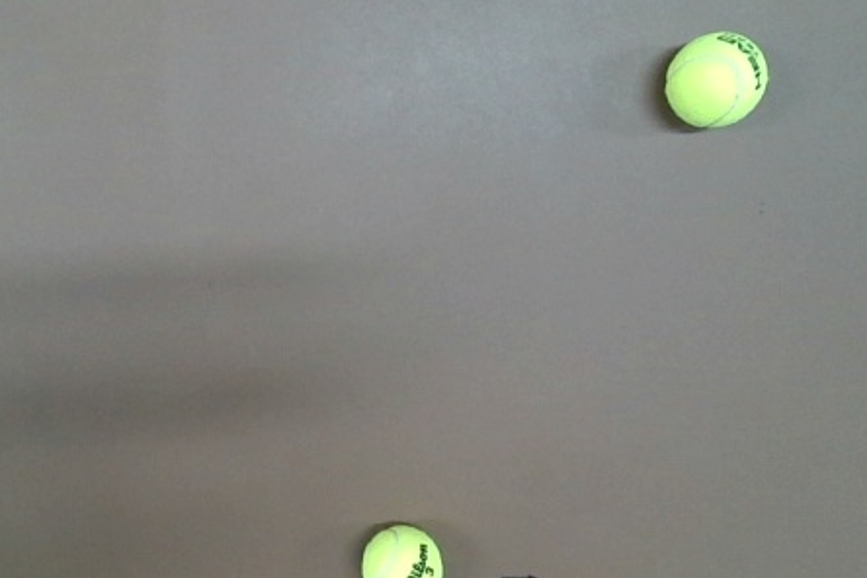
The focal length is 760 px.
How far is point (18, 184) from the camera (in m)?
0.613
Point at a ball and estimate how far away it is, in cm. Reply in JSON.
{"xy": [717, 77], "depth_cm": 52.6}
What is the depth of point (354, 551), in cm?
67.7
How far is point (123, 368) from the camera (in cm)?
64.5
